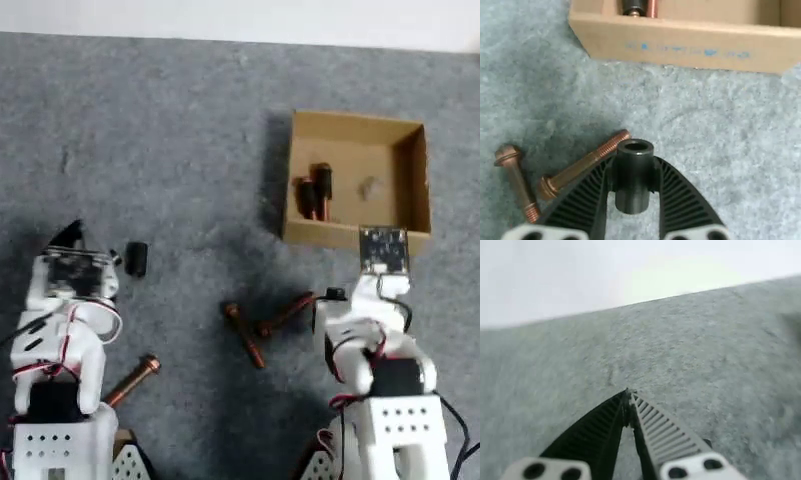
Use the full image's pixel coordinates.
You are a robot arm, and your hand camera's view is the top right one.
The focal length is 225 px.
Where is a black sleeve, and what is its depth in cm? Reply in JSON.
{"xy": [634, 172], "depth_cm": 11.4}
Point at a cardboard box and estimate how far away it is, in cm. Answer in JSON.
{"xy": [680, 43], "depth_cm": 14.5}
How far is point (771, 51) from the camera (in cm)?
14.3
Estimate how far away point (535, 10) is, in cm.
19.6
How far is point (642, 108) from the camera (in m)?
0.173
